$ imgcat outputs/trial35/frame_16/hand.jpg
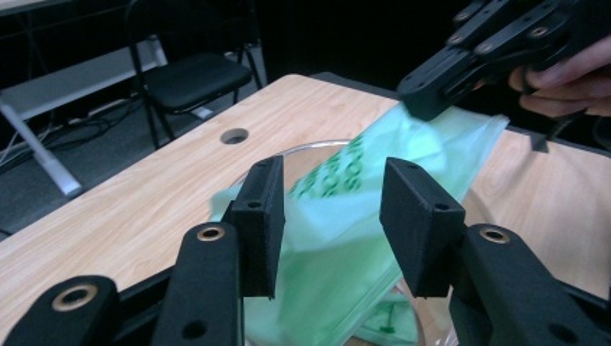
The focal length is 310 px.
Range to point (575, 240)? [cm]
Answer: Maybe 33.8 cm.
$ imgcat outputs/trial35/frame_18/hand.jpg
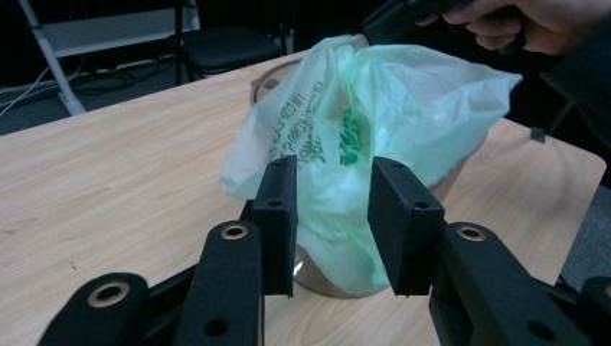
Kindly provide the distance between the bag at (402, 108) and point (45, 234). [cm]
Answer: Around 35.4 cm.
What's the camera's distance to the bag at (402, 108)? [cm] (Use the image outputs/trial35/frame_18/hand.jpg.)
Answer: The bag at (402, 108) sits about 19.5 cm away.
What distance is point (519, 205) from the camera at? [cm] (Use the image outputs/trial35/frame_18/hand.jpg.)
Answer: 37.9 cm.
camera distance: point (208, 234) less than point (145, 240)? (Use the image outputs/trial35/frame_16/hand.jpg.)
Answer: yes
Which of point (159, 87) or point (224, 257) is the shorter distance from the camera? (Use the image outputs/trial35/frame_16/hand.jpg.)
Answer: Looks like point (224, 257).
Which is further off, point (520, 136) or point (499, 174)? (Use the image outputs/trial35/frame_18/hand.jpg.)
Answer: Point (520, 136) is deeper.
